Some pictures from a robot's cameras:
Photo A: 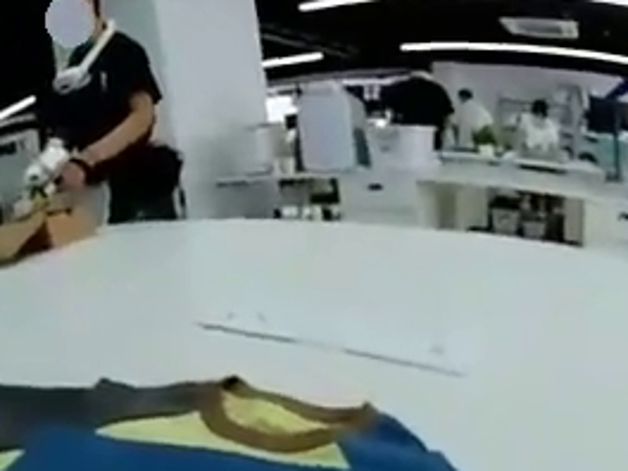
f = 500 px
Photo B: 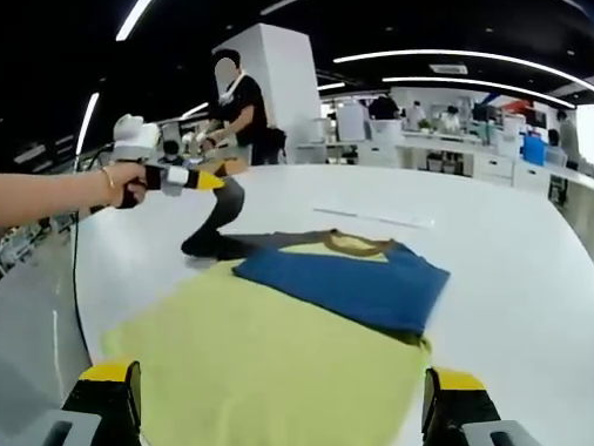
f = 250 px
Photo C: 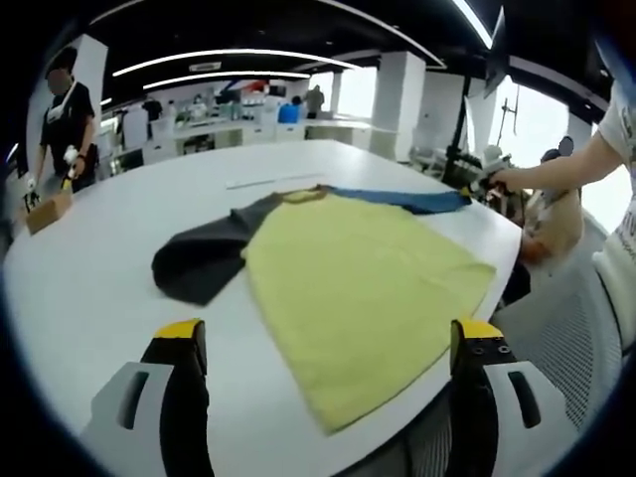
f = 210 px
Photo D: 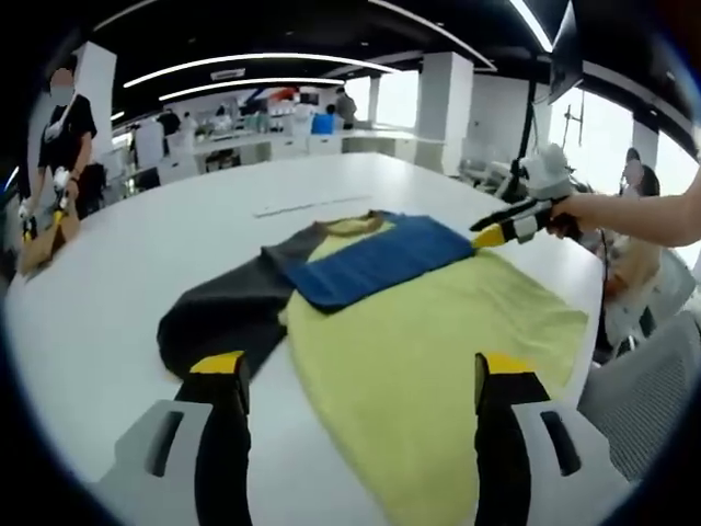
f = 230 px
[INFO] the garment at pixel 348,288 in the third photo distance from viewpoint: 26 centimeters
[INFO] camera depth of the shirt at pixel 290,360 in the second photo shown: 22 centimeters
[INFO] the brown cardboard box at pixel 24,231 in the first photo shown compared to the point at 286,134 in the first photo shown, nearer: The brown cardboard box at pixel 24,231 in the first photo shown
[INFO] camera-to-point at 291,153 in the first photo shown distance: 279 centimeters
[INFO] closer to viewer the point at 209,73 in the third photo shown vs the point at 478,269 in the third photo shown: The point at 478,269 in the third photo shown
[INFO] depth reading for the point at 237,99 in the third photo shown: 443 centimeters
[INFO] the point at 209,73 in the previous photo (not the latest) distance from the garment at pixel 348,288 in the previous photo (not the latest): 664 centimeters
